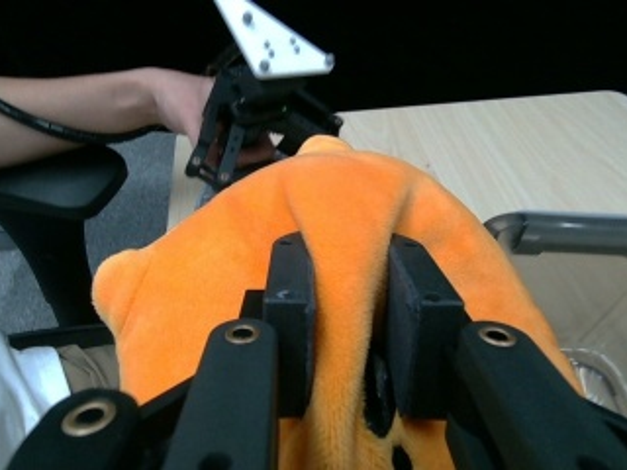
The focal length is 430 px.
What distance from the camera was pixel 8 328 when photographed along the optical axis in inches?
42.23

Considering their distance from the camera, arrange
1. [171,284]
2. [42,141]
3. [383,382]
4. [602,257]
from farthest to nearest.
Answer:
[42,141]
[602,257]
[171,284]
[383,382]

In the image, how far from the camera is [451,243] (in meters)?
0.125

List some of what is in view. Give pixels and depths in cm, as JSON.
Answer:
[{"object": "plush toy", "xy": [328, 206], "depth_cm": 11.3}]

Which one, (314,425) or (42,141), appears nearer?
(314,425)

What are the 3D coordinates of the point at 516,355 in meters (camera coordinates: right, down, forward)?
(0.030, 0.018, 0.064)

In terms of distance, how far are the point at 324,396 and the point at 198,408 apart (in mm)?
32

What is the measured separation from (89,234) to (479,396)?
1426 millimetres

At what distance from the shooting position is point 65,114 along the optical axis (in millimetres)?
363

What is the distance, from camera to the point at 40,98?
35.7 centimetres

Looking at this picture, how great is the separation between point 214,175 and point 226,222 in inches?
7.09

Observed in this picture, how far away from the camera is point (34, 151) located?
377 mm

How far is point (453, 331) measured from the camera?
0.074 metres

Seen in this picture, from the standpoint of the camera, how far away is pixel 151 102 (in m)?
0.372

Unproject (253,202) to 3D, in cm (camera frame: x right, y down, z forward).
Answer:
(-1.9, -1.0, 13.8)

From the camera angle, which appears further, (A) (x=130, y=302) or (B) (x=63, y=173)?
(B) (x=63, y=173)

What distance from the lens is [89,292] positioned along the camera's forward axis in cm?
56.0

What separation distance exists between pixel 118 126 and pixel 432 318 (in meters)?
0.384
